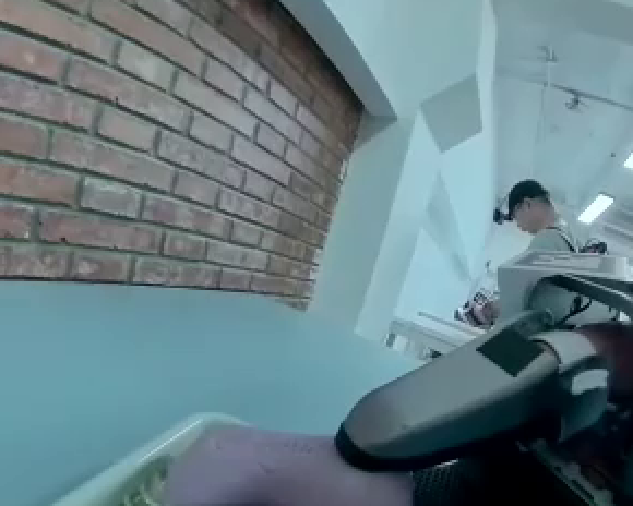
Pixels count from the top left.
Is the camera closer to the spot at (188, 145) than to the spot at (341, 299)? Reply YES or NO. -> YES
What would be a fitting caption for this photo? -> A tilted view past a grey gripper part, with a person in a dark cap in the background.
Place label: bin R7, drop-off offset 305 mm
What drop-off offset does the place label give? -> The label gives a drop-off offset of 305 mm.
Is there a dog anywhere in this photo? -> No, there is no dog in view.
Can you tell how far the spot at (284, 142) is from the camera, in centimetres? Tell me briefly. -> Maybe 87.8 cm.
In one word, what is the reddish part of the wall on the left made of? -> Brick
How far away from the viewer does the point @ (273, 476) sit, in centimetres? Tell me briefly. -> Approximately 9.6 cm.
